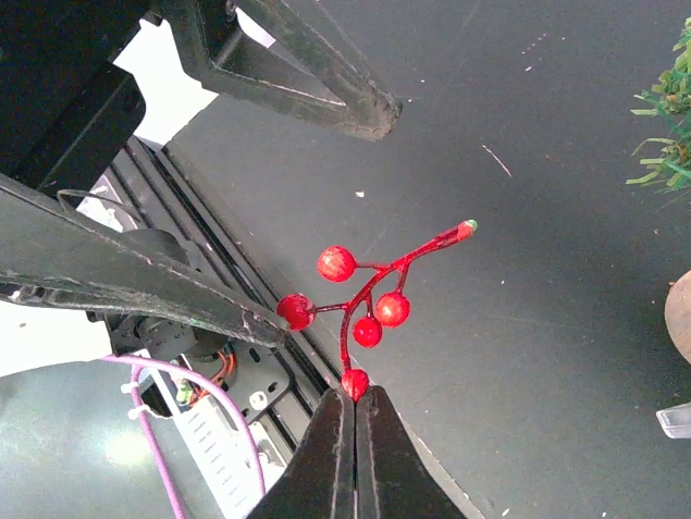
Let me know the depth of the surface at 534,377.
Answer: 32.5 centimetres
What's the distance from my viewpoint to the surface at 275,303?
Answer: 41.6 centimetres
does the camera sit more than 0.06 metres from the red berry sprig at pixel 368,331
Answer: yes
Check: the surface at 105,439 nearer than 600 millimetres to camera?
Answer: yes
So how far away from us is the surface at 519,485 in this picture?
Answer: 30.5 centimetres
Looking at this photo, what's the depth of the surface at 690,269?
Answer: 31.5 centimetres
